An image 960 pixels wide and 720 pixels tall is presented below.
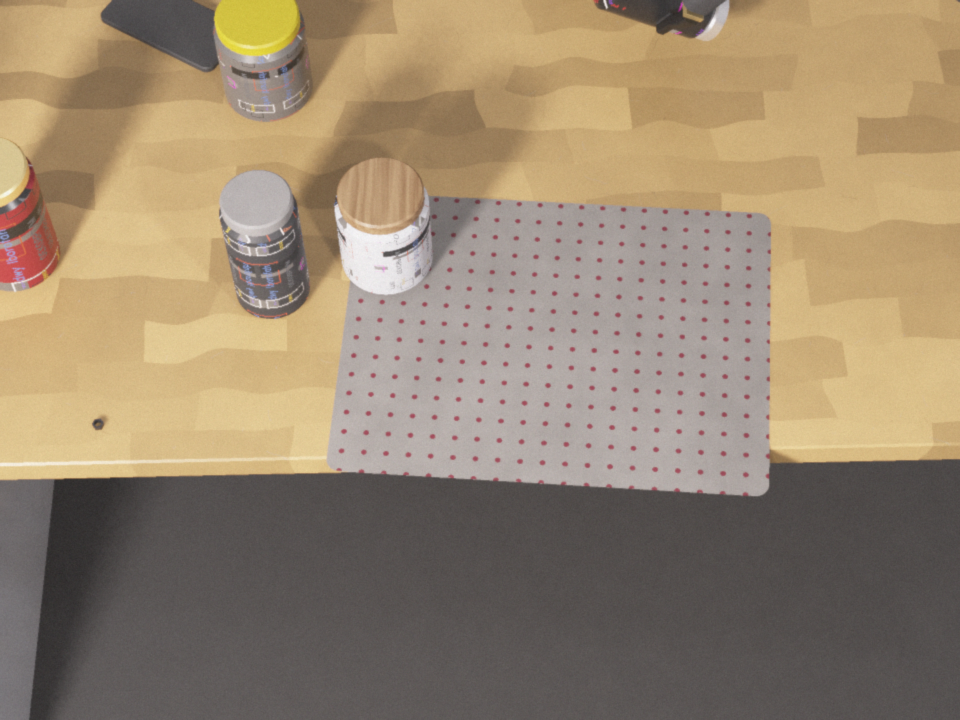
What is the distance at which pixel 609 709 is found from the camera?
107.10 inches

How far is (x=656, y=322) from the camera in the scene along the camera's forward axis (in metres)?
1.953

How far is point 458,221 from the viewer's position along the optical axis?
6.622 ft

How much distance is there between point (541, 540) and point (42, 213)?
1.112 m

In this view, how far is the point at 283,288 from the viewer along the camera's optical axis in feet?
6.299

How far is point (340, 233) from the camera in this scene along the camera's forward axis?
1926mm

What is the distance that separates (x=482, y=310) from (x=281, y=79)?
308 millimetres

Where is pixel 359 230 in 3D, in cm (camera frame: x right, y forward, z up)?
(-11.0, 189.3, 11.8)

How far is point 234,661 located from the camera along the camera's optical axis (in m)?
2.767

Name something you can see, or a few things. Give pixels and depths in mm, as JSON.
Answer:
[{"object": "jar", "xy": [384, 225], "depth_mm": 1882}]

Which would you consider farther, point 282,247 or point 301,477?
point 301,477

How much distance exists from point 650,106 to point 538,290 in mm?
248

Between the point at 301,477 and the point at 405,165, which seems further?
the point at 301,477

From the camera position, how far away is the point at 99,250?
2.010 m

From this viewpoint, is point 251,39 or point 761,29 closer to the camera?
point 251,39

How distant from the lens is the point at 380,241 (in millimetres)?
1895

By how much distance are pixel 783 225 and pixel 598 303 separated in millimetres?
201

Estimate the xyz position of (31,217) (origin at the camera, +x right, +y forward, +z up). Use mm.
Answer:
(-412, 1909, 131)
